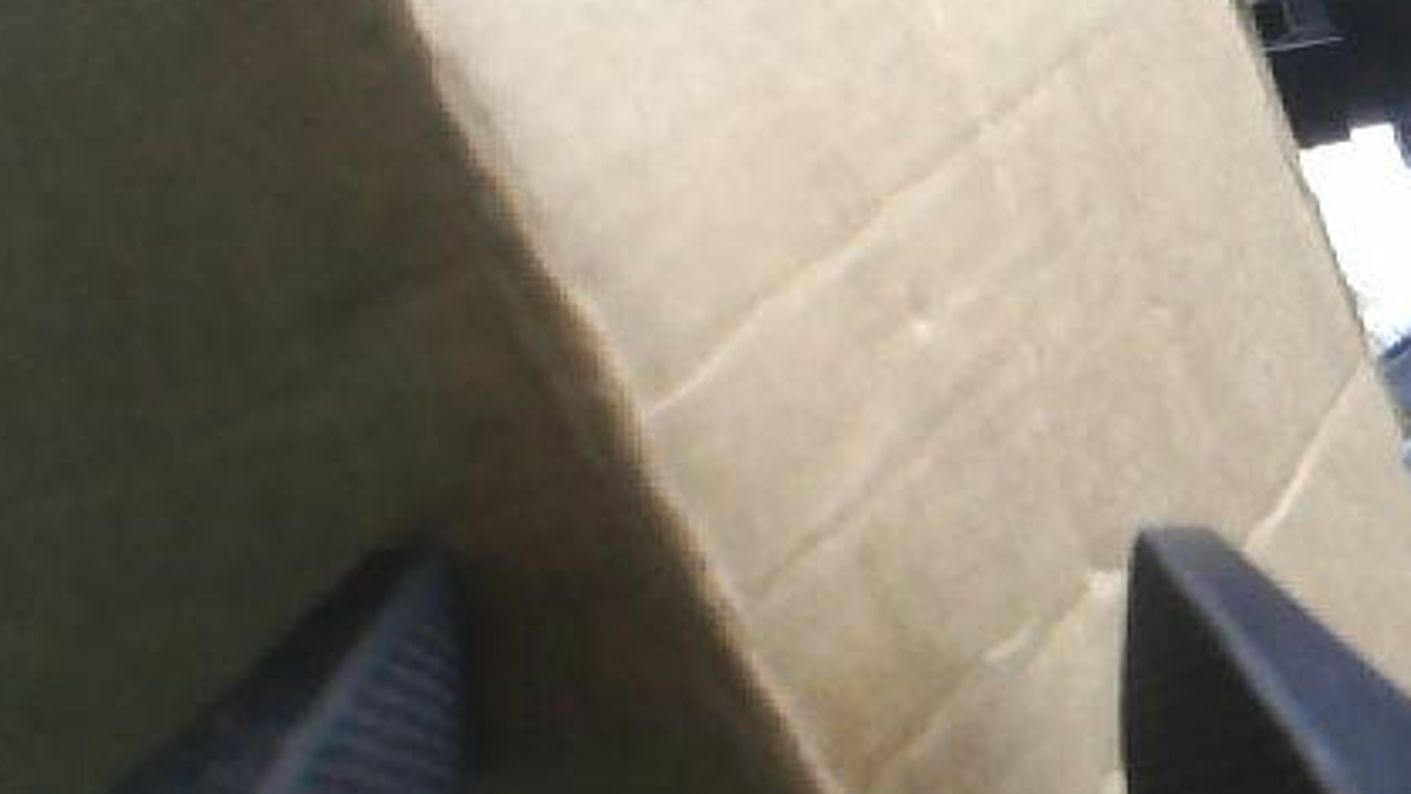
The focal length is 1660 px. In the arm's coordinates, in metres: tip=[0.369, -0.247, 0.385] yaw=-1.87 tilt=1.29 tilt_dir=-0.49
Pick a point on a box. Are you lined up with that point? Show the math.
Box: pixel (582, 72)
Going straight down, the gripper lands at: (797, 656)
Offset right in the picture: about -0.031 m
Offset up in the picture: about 0.023 m
Picture right, in the arm's axes = (cos(yaw), sin(yaw)) = (cos(-1.87), sin(-1.87)) = (-0.295, -0.956)
Picture up, in the arm's axes = (-sin(yaw), cos(yaw)) = (0.956, -0.295)
Move = offset right * picture right + offset up * picture up = -0.031 * (-0.295, -0.956) + 0.023 * (0.956, -0.295) = (0.031, 0.023) m
Target = tip + move = (0.369, -0.247) + (0.031, 0.023) = (0.400, -0.224) m
Distance to move = sqrt(0.031^2 + 0.023^2) = 0.039 m
Lined up (within 0.02 m)? 0.039 >= 0.02, so no
